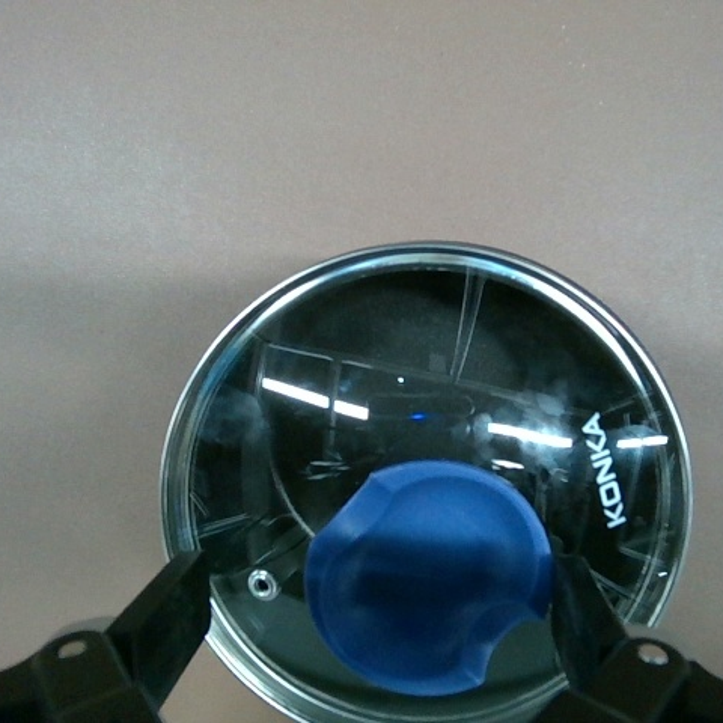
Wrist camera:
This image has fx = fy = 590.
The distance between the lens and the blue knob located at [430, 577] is 14.1 cm.
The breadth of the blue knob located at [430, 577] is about 5.9 cm.
